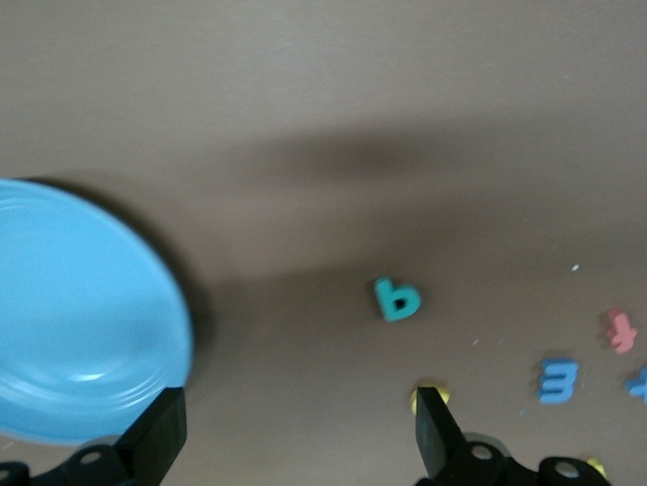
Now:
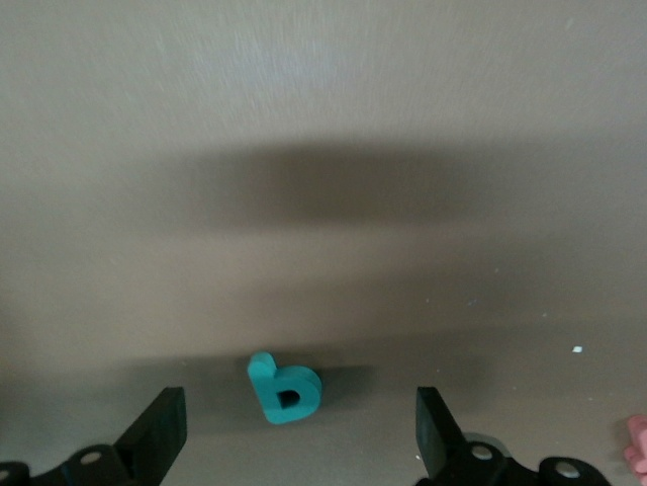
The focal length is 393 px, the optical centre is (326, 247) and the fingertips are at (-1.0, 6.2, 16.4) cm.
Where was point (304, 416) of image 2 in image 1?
[409, 314]
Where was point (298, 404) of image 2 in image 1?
[405, 307]
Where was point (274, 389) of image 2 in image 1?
[390, 299]
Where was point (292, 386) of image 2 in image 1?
[402, 296]
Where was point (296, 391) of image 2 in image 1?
[404, 299]
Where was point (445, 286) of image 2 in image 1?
[494, 229]
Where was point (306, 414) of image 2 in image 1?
[411, 313]
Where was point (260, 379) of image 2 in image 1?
[382, 294]
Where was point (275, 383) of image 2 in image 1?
[391, 296]
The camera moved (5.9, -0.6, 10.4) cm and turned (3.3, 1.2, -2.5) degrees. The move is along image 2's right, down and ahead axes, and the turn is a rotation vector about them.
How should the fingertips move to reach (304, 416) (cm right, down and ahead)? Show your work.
In image 1: (409, 314)
Lens distortion: small
Corrected for the turn = (409, 314) rotated by (-3.3, -1.2, 2.5) degrees = (398, 341)
Shift in x = 398 − 304 = 94 px
Pixels from centre = 398 − 326 = 72 px
Depth = (focal length × move right − pixels from centre × move ahead) ÷ shift = (393 × 5.9 − 72 × 10.4) ÷ 94 = (2318.7 − 748.8) ÷ 94 = 1569.9 ÷ 94 = 16.7 cm
Right of the camera = (x − centre x) × depth ÷ focal length = (304 − 326) × 16.7 ÷ 393 = -0.9 cm
Down from the camera = (y − centre y) × depth ÷ focal length = (416 − 247) × 16.7 ÷ 393 = 7.2 cm
From the fingertips = (right, down, depth) − fingertips = (-0.9, 7.2, 16.7) − (-1.0, 6.2, 16.4) = (0.1, 1.0, 0.3) cm
Between the fingers? maybe
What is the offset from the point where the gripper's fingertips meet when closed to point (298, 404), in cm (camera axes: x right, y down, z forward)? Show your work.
In image 1: (405, 307)
Lens distortion: small
Corrected for the turn = (405, 307) rotated by (-3.3, -1.2, 2.5) degrees = (394, 333)
Shift in x = 394 − 298 = 96 px
Pixels from centre = 394 − 326 = 68 px
Depth = (focal length × move right − pixels from centre × move ahead) ÷ shift = (393 × 5.9 − 68 × 10.4) ÷ 96 = (2318.7 − 707.2) ÷ 96 = 1611.5 ÷ 96 = 16.8 cm
Right of the camera = (x − centre x) × depth ÷ focal length = (298 − 326) × 16.8 ÷ 393 = -1.2 cm
Down from the camera = (y − centre y) × depth ÷ focal length = (404 − 247) × 16.8 ÷ 393 = 6.7 cm
From the fingertips = (right, down, depth) − fingertips = (-1.2, 6.7, 16.8) − (-1.0, 6.2, 16.4) = (-0.2, 0.5, 0.4) cm
Between the fingers? yes
